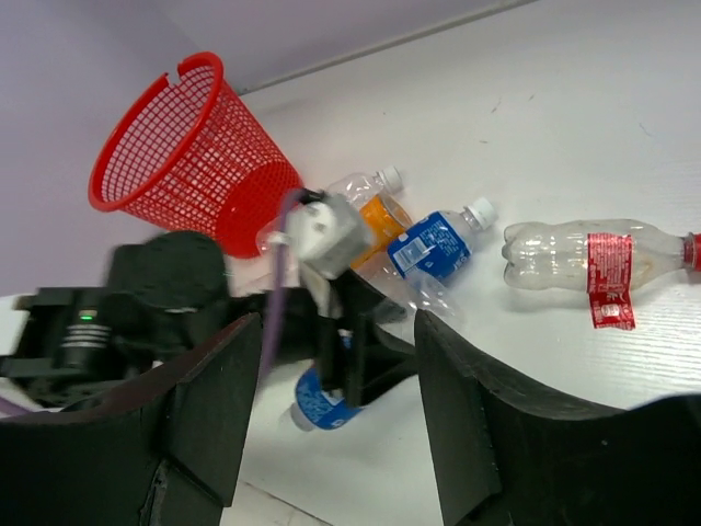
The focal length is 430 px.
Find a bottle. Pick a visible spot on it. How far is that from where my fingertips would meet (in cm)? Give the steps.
Where the fingertips would meet: pixel (337, 322), depth: about 14.9 cm
Bottle: pixel (624, 252), depth: about 33.4 cm
Forward = object depth - fingertip depth = 33.4 - 14.9 = 18.5 cm
Right of the fingertips: about 21.8 cm
Down from the fingertips: about -3.0 cm
Distance = sqrt(forward^2 + right^2 + down^2) = sqrt(18.5^2 + 21.8^2 + (-3.0)^2) = 28.7 cm
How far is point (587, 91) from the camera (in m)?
0.483
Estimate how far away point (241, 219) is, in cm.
59.6
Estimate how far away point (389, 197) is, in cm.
50.1
